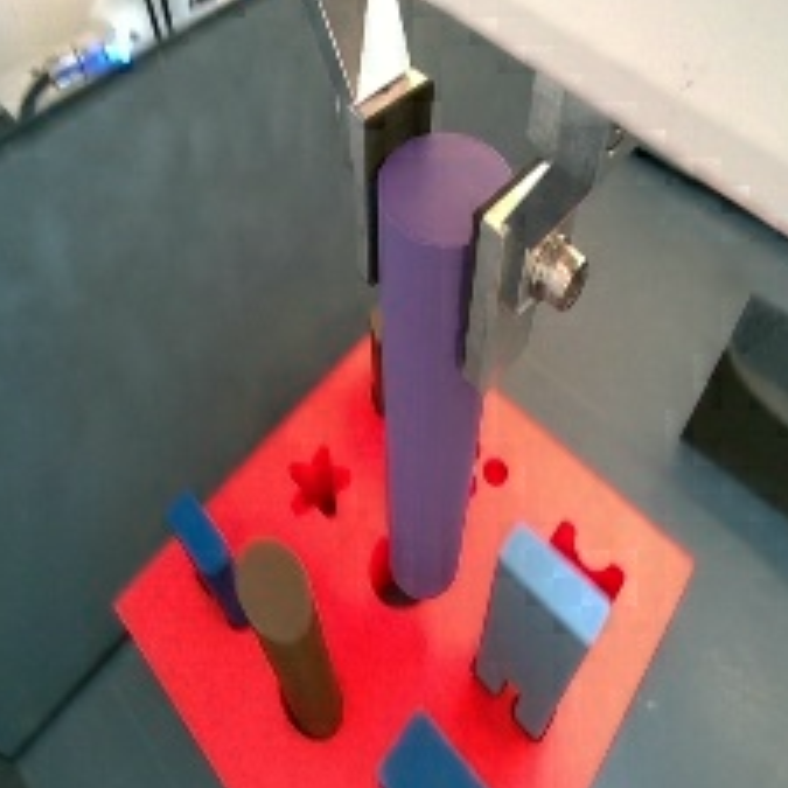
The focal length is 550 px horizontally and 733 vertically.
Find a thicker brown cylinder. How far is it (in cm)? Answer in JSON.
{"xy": [271, 583], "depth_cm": 19.7}
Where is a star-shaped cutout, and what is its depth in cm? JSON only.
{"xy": [316, 481], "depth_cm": 35.0}
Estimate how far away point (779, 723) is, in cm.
31.4
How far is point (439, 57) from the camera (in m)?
0.469
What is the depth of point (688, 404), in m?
0.420
